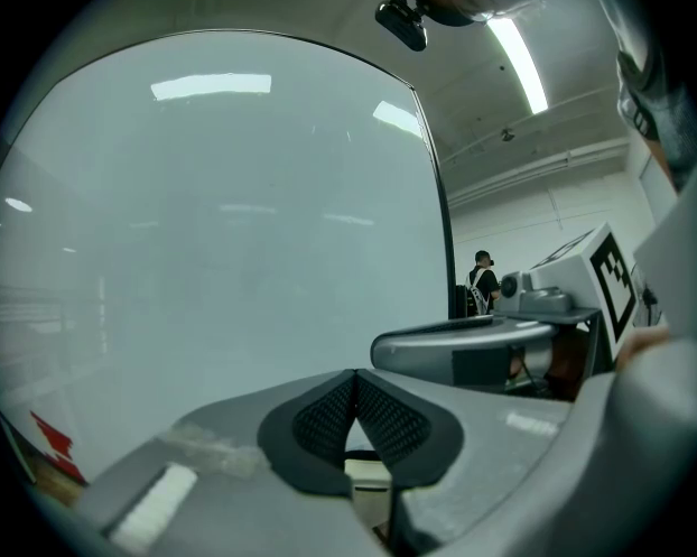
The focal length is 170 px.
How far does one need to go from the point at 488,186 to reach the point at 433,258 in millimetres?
2994

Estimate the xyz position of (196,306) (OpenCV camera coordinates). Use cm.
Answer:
(-12.7, 2.3, 11.3)

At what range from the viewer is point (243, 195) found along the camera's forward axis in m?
0.138

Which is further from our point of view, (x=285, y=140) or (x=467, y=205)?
(x=467, y=205)

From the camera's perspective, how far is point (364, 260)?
18.8 cm

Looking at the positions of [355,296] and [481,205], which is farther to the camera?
[481,205]

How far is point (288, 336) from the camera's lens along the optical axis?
14.4cm

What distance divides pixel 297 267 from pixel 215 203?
0.100 metres

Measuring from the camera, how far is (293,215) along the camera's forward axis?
15.7cm

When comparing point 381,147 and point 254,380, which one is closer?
point 254,380

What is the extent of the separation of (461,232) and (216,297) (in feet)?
11.222

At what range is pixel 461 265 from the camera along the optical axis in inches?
104.88

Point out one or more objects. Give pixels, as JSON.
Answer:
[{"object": "person", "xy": [482, 280]}]

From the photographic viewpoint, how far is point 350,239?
18.3 cm

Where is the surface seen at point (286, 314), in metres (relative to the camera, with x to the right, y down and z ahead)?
(-0.056, 0.032, 0.146)

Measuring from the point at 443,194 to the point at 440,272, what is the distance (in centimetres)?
15.9

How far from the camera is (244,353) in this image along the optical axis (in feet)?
0.413

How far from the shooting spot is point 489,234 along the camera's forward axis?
2.215 metres
